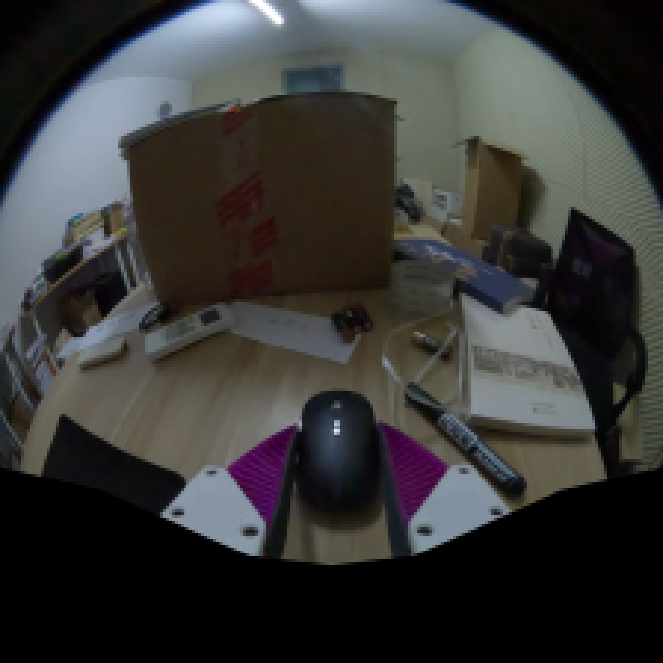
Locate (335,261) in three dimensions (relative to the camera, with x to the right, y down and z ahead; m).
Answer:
(0.006, -0.101, 0.372)

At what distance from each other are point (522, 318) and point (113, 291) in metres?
2.480

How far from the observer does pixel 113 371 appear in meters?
0.257

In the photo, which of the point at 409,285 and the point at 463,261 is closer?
the point at 409,285

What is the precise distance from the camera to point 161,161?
9.76 inches

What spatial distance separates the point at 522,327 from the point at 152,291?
2.239 feet

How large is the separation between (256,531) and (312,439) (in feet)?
0.261

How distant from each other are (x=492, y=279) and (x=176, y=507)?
0.488 m

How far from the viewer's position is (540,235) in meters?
1.272

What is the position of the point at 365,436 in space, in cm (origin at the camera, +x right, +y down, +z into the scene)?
(2.0, 6.2, 14.3)

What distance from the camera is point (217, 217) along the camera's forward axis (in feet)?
1.029

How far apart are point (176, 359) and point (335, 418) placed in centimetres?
23.7

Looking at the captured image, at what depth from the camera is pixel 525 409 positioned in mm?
179

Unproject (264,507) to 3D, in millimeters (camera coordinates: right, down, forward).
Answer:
(-25, 65, 76)

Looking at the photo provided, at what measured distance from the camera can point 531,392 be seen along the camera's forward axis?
195 millimetres

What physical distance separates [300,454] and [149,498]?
0.137 meters

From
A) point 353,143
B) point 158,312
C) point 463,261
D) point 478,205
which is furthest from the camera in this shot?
point 478,205

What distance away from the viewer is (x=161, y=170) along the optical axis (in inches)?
10.08

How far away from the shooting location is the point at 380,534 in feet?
0.423

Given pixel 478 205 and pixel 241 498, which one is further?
pixel 478 205

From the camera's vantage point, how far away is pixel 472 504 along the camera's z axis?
0.067 metres

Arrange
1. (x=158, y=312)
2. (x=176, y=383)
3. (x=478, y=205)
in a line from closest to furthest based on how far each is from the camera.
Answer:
1. (x=176, y=383)
2. (x=158, y=312)
3. (x=478, y=205)

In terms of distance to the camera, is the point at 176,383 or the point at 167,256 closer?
the point at 176,383
